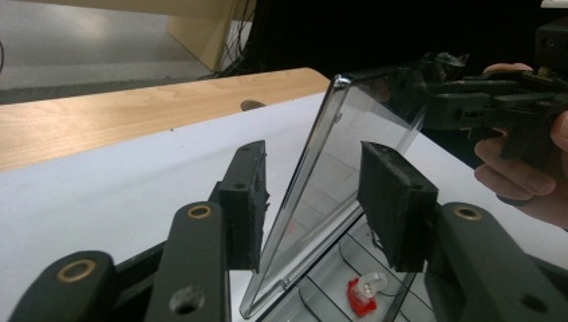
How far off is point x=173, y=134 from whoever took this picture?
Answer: ~28.4 cm.
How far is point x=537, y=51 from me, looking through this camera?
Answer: ~22.1 cm.
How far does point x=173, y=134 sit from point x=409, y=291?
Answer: ~25.6 cm.
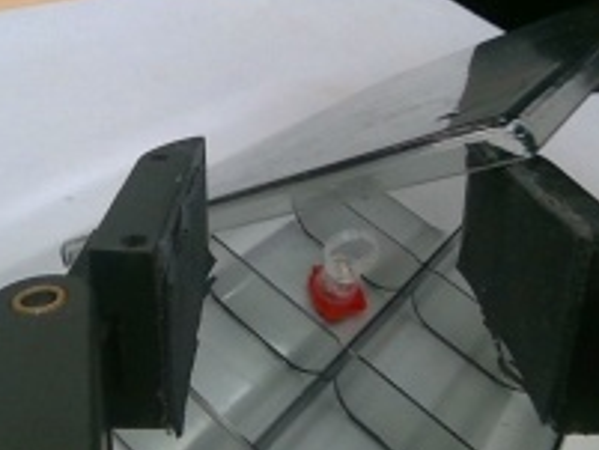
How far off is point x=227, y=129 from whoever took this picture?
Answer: ~31.4 cm.
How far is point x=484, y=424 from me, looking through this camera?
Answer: ~23.7 cm.
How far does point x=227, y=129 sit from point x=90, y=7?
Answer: ~12.1 cm.
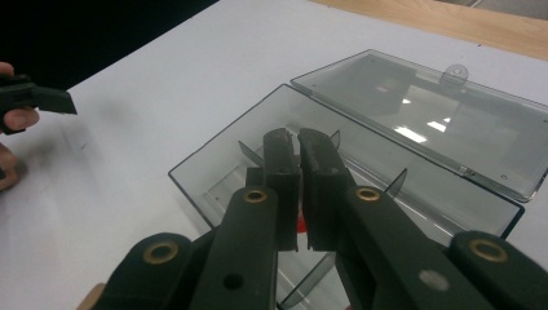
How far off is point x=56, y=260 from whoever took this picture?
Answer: ~23.8 cm.
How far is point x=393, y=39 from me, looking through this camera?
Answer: ~32.0 cm.
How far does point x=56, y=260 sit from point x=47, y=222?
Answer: ~4.9 cm.
